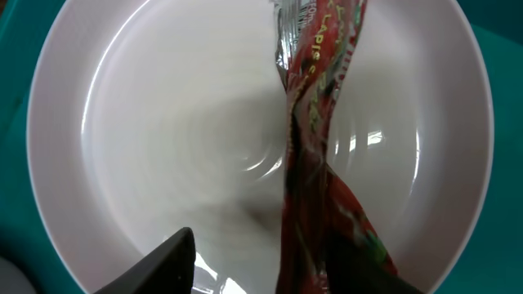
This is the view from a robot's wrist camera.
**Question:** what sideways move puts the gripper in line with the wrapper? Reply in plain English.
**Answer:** Centering the tool tip on the wrapper calls for a sideways translation of 2.1 centimeters to the right.

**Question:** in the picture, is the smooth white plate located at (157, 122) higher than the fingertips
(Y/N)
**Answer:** Y.

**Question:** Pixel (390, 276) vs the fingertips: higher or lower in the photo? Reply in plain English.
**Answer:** Pixel (390, 276) is lower in the photo.

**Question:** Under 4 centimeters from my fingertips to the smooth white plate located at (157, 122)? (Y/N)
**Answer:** N.

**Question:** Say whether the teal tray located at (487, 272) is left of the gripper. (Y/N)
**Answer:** N.

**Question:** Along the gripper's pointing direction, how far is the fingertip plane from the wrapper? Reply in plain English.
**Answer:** The remaining forward travel before the fingers are even with the wrapper is 2.9 centimeters.

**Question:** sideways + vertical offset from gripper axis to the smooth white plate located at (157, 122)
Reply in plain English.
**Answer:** The in-plane displacement from the gripper axis to the smooth white plate located at (157, 122) amounts to 4.9 centimeters to the left and 2.9 centimeters up.

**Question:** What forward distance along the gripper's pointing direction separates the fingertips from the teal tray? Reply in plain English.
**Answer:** The axial distance from the jaws to the teal tray is 0.5 centimeters.

